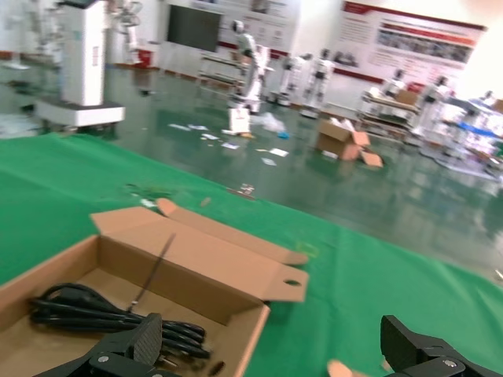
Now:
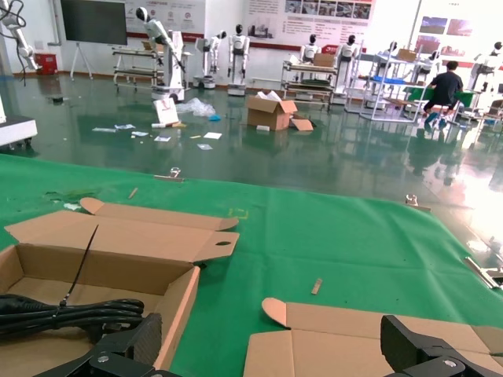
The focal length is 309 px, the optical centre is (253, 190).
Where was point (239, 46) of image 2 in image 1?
[321, 70]
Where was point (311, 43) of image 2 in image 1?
[396, 78]
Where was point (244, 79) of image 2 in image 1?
[319, 102]
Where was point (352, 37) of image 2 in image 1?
[443, 78]
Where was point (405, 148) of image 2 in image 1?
[480, 206]
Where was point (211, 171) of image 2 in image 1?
[270, 187]
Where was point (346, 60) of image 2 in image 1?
[430, 101]
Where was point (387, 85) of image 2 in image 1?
[472, 134]
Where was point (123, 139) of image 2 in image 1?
[193, 138]
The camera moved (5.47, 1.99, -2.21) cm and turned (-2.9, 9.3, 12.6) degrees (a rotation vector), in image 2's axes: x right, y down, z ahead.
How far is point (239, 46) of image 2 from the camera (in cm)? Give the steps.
In image 1: (321, 70)
Lens distortion: small
Corrected for the turn = (321, 70) rotated by (2.9, -9.3, -12.6) degrees = (242, 47)
Disparity in x = 242 - 239 = 3 px, too small to triangulate
Depth ~ 531.9 cm
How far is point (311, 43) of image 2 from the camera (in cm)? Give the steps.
In image 1: (396, 78)
Lens distortion: small
Corrected for the turn = (396, 78) rotated by (2.9, -9.3, -12.6) degrees = (314, 44)
Disparity in x = 314 - 311 = 3 px, too small to triangulate
Depth ~ 526.3 cm
